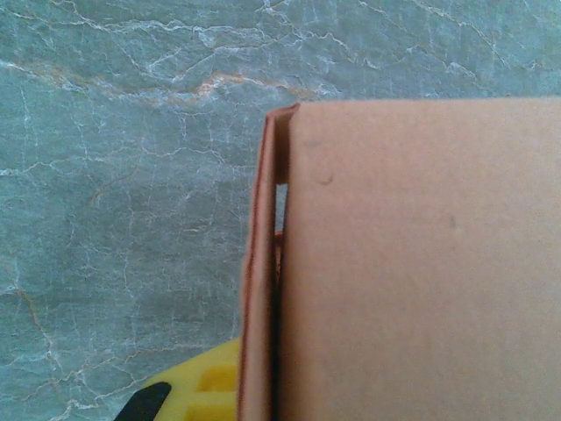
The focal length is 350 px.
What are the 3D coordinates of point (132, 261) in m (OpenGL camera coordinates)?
(-0.076, -0.027, -0.182)

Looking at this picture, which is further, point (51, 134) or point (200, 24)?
point (200, 24)

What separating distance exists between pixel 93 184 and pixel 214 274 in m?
0.081

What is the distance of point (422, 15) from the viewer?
10.76 inches

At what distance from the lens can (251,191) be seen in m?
0.212

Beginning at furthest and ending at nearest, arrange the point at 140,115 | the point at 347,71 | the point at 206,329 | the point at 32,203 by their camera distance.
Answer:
the point at 347,71 → the point at 206,329 → the point at 140,115 → the point at 32,203

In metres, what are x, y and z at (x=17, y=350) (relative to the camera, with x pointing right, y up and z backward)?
(-0.122, -0.065, -0.161)

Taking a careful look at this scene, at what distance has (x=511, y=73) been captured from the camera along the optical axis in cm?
33.2

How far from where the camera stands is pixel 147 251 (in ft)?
0.609

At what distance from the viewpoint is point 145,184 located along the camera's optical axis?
0.183m

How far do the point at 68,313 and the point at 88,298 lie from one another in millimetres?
11

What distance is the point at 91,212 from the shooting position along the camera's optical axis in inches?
6.79

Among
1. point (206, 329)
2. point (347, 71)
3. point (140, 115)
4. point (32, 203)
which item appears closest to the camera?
point (32, 203)

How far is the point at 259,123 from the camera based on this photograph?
0.698 feet

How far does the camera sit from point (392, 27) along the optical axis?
0.850 ft

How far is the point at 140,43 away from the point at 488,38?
30.6 centimetres

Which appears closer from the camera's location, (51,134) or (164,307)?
(51,134)

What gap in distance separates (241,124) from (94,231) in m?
0.101

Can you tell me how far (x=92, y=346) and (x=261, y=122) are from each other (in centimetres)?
15.5

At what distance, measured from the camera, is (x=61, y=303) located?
0.552 feet

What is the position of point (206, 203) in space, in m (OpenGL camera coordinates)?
(-0.040, 0.004, -0.199)

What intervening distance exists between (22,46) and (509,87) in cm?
38.7

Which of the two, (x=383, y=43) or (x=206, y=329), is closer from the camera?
(x=206, y=329)
